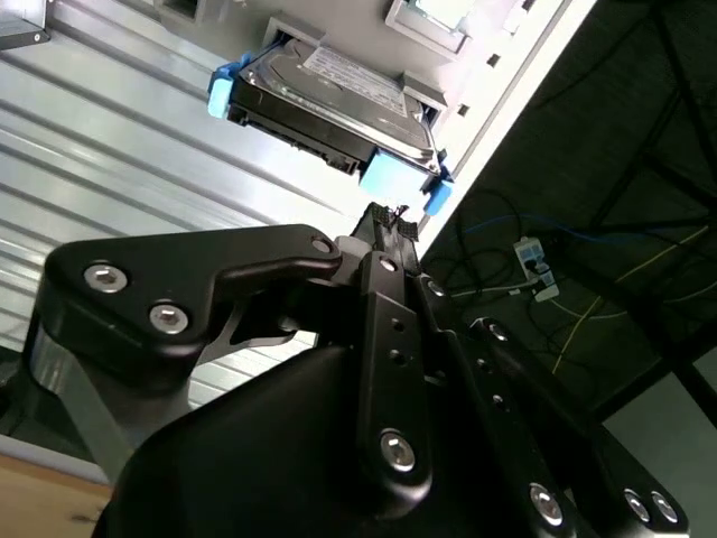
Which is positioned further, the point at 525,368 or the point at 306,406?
the point at 525,368

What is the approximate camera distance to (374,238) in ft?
0.485

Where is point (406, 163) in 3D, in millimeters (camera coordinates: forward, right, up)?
(200, 22, 47)

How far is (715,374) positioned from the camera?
4.263ft

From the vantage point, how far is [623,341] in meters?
1.459

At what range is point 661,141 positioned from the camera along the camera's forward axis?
1098 millimetres

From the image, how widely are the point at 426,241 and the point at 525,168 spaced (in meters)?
0.912

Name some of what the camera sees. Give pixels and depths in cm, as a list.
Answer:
- white power strip (533, 263): 132.2 cm

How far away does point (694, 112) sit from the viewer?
0.981 metres

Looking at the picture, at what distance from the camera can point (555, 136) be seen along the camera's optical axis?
1.133 metres

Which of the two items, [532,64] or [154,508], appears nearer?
[154,508]

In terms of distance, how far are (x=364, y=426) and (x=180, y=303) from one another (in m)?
0.037

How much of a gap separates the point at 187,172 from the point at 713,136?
1298 mm

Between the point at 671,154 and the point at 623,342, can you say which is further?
the point at 623,342

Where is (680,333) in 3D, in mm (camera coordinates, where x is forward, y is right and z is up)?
(1430, 1057, -217)

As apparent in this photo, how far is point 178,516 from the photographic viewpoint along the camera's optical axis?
2.01 inches

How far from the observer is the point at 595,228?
1206 mm

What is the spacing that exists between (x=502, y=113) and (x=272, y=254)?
292 millimetres
